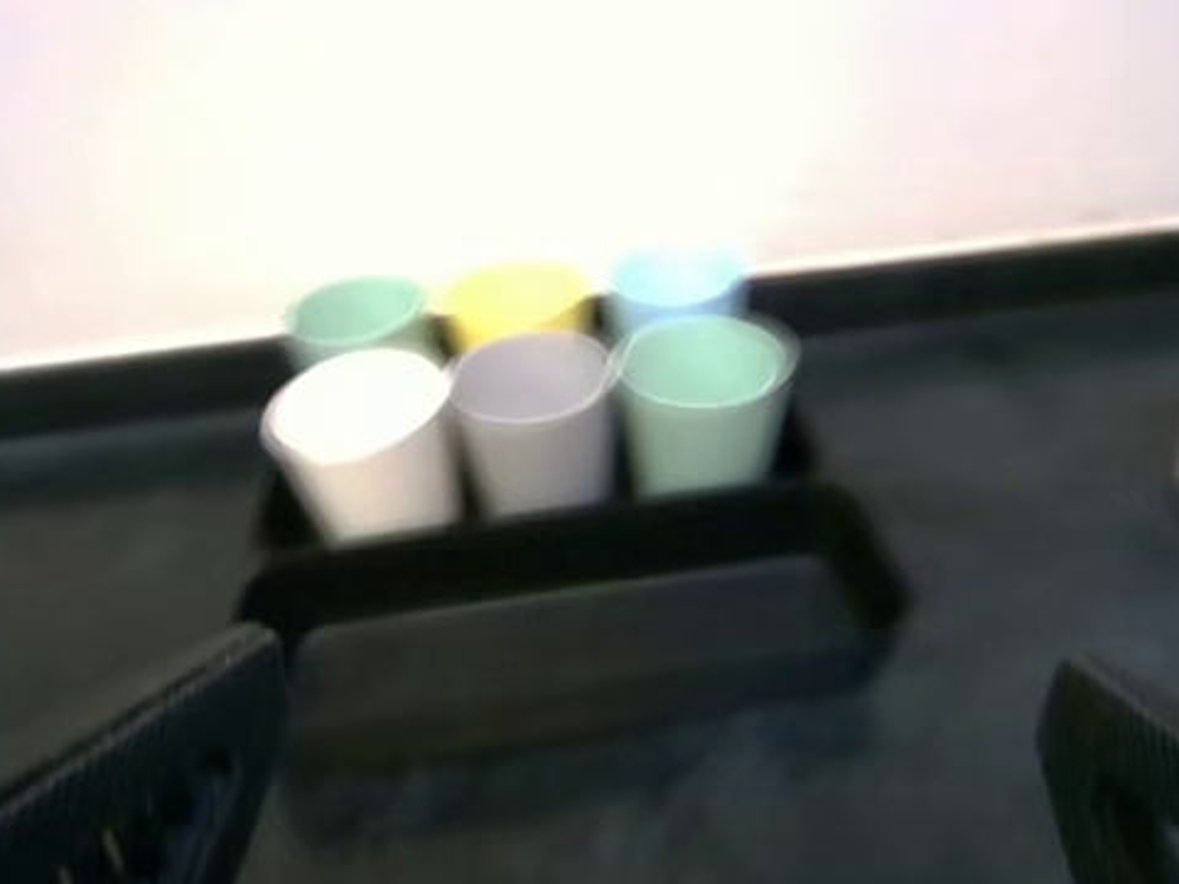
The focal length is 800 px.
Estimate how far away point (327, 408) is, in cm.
35.1
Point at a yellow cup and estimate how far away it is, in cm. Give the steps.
Position in the image: (526, 295)
Edge pixels: (446, 313), (591, 288)
Size in the image = √((591 − 446)² + (313 − 288)²) = 147 px
Actual size ≈ 7.8 cm
Distance from the camera = focal length × actual size ÷ size in the image = 800 × 7.8 ÷ 147 = 42.4 cm
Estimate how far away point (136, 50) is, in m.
0.39
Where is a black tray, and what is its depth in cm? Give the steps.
Position in the image: (615, 617)
Edge pixels: (558, 519), (590, 732)
Size in the image = √((590 − 558)² + (732 − 519)²) = 215 px
Actual size ≈ 9.1 cm
Distance from the camera = focal length × actual size ÷ size in the image = 800 × 9.1 ÷ 215 = 33.9 cm
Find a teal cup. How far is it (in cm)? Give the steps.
Position in the image: (706, 367)
Edge pixels: (708, 317), (708, 487)
Size in the image = 487 − 317 = 170 px
Actual size ≈ 8.0 cm
Distance from the camera = focal length × actual size ÷ size in the image = 800 × 8.0 ÷ 170 = 37.6 cm
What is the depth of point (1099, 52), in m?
0.46
